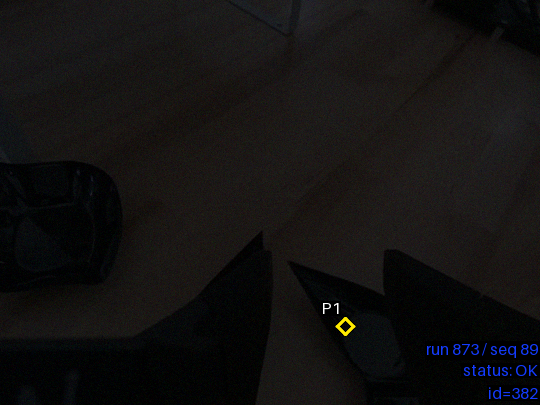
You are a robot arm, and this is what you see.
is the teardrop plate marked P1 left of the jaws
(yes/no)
no

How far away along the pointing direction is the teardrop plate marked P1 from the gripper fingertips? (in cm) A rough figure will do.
Something like 9cm.

